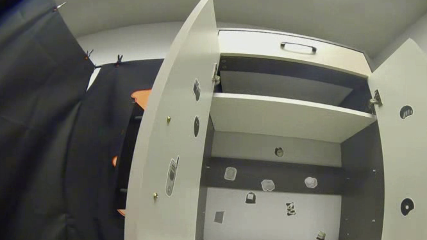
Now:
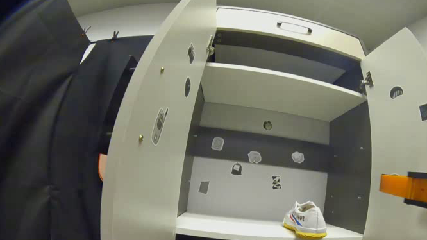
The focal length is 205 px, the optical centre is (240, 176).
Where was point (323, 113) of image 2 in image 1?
[333, 135]
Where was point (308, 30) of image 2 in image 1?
[312, 49]
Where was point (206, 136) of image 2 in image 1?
[218, 166]
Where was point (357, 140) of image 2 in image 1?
[369, 163]
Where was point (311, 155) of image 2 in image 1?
[324, 179]
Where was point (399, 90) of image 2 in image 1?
[409, 110]
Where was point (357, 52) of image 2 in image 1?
[363, 69]
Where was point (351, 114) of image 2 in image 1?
[362, 135]
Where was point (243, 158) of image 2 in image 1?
[256, 187]
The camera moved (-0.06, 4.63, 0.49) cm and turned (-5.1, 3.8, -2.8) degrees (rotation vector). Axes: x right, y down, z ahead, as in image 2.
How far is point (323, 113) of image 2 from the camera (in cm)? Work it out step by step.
In image 1: (333, 135)
Lens distortion: too large to triangulate
Estimated depth ~ 64.0 cm
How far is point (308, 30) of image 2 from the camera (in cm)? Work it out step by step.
In image 1: (312, 49)
Lens distortion: too large to triangulate
Estimated depth ~ 46.5 cm
